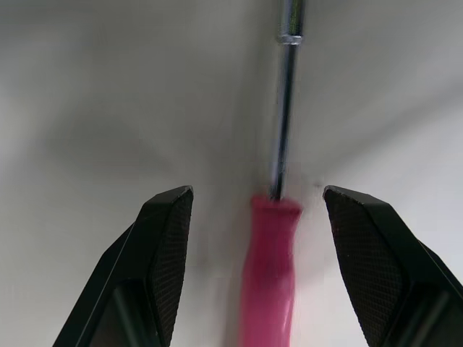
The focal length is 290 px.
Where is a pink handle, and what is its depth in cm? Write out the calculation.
Location: (268, 287)
Edge pixels: (243, 271), (294, 275)
Span in pixels = √((294 - 243)² + (275 - 271)²) = 51 px
Physical span ≈ 1.9 cm
Distance = focal length · physical span / span in pixels = 290 · 1.9 / 51 = 10.8 cm
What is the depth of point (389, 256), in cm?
6.3
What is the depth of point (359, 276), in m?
0.077
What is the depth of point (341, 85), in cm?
10.3
